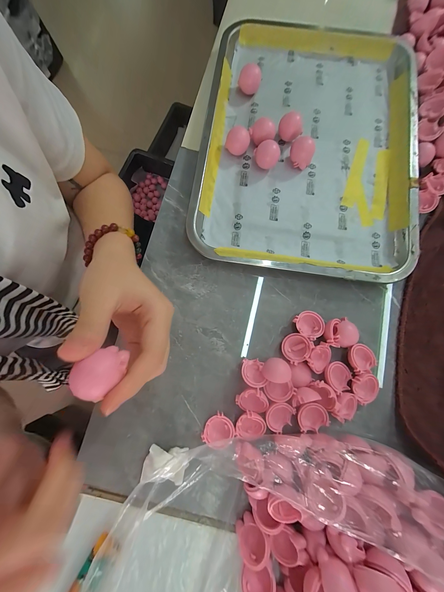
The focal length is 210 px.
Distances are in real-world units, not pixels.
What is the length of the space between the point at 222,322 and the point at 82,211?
245 mm

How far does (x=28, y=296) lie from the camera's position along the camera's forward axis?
0.664ft

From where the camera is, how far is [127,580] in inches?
7.61

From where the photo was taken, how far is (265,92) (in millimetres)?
303

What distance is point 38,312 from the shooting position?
0.229 metres

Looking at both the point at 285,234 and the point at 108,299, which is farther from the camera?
the point at 285,234

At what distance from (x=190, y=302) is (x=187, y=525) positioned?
8.66 inches

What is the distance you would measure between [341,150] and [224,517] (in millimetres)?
447

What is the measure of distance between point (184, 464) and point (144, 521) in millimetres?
64

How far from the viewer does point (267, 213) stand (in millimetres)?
260

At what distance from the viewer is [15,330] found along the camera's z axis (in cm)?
20.1

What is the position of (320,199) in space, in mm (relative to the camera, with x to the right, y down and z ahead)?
(125, -122, 264)

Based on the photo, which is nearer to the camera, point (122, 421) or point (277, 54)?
point (122, 421)

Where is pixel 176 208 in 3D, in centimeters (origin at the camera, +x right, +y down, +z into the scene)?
(-5.7, -11.1, 26.4)

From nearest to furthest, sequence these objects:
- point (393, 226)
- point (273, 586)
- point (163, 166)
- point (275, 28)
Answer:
point (273, 586) < point (393, 226) < point (275, 28) < point (163, 166)

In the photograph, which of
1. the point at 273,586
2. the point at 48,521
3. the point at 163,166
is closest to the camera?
the point at 48,521

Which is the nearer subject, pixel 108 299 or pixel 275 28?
pixel 108 299

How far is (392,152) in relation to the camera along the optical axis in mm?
271

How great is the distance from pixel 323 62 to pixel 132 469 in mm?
568

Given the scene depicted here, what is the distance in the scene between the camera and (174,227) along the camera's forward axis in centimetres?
26.0

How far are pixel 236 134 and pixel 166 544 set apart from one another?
1.465 ft

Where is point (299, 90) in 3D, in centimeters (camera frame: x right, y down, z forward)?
(10.8, -28.7, 29.0)

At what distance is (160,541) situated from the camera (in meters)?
0.200
